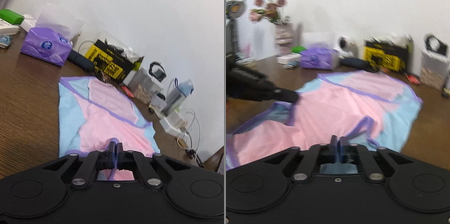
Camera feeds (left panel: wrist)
camera-to-brown wooden counter @ (13, 96) distance (mm) = 161
estimated depth of the purple tissue pack @ (46, 46) (mm) = 269
depth of the shirt @ (106, 120) (mm) = 270
which farther the spot at pixel (178, 13) or the spot at pixel (34, 50) = spot at pixel (178, 13)
camera-to-spot at pixel (36, 56) distance (mm) = 275
depth reading for the spot at pixel (172, 164) (mm) = 79
sensor-to-spot at pixel (61, 177) distance (mm) = 62
estimated 3D distance, the brown wooden counter @ (13, 96) to the purple tissue pack @ (46, 46) (mm) = 179
